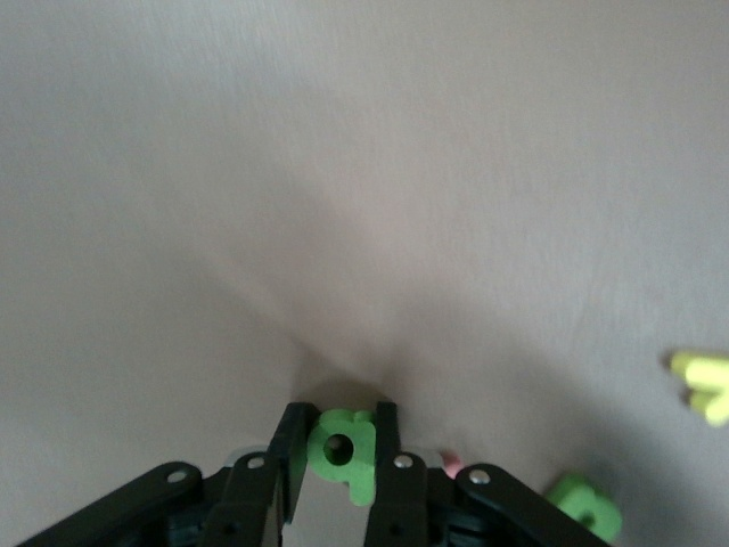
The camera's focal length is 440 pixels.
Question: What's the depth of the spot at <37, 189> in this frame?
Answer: 5.7 inches

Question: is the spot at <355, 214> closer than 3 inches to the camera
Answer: No

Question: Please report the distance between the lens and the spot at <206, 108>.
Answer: 5.5 inches

